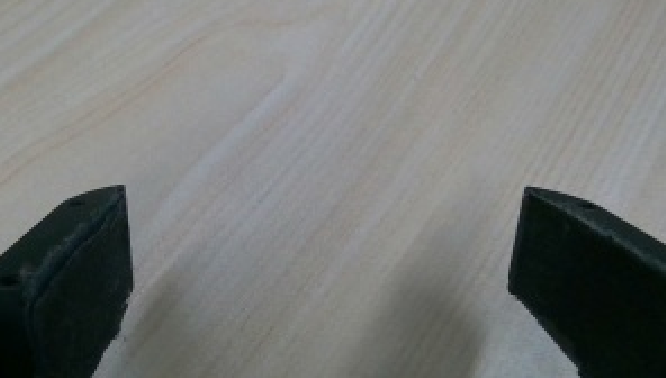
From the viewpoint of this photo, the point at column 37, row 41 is 5 inches away.
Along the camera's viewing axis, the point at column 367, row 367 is 4 inches out.
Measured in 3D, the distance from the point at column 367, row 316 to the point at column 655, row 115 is 4 inches.
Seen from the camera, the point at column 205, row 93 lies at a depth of 5 inches.
